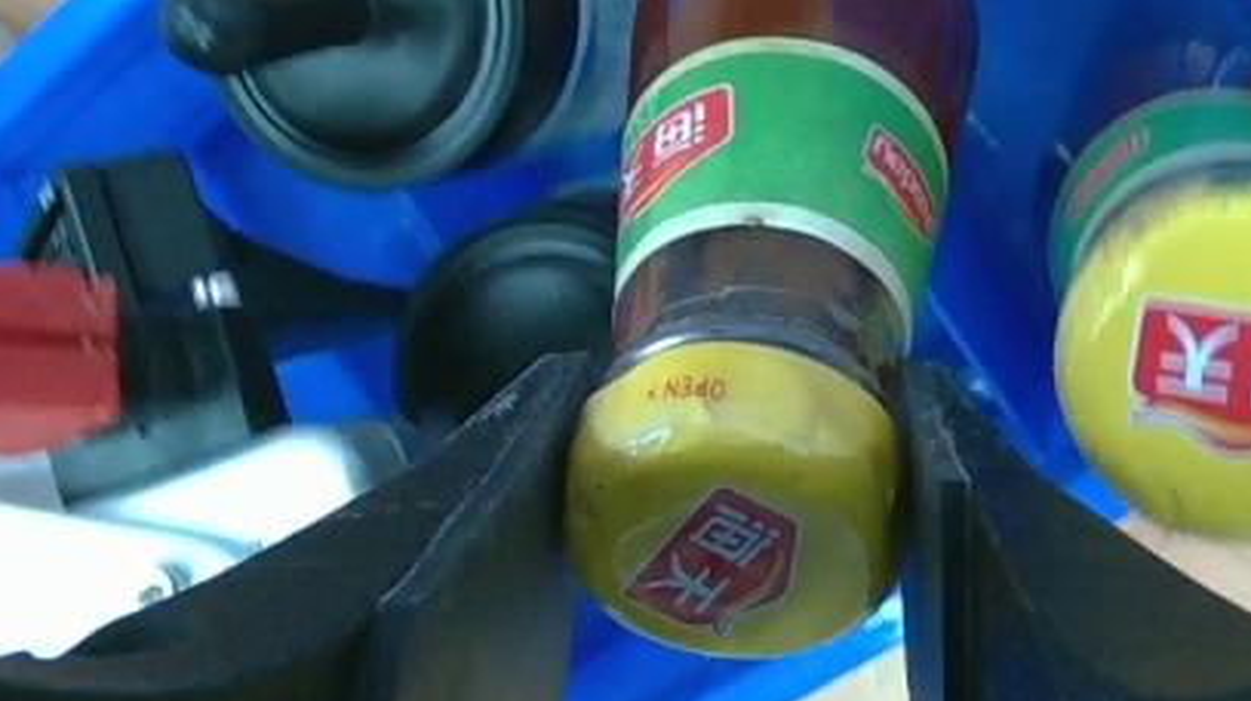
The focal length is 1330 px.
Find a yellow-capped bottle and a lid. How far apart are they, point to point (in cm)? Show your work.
Yellow-capped bottle: at (803, 1), depth: about 15.9 cm
Lid: at (1246, 342), depth: about 11.1 cm
Difference in the image plane: about 5.2 cm
Depth difference = 15.9 - 11.1 = 4.8 cm
Straight-line distance = sqrt(difference in the image plane^2 + depth difference^2) = sqrt(5.2^2 + 4.8^2) = 7.1 cm
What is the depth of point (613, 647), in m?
0.275
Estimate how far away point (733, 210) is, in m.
0.138
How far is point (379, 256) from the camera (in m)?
0.325
